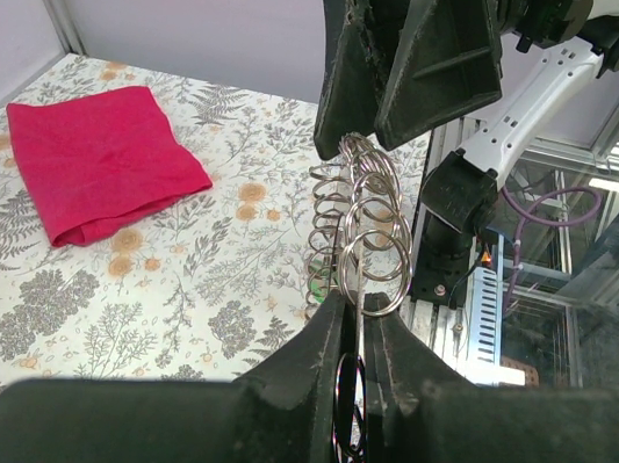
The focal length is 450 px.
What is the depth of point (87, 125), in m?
0.705
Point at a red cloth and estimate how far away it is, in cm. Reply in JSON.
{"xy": [101, 161], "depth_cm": 65.6}
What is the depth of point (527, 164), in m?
0.785
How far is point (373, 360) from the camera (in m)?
0.088
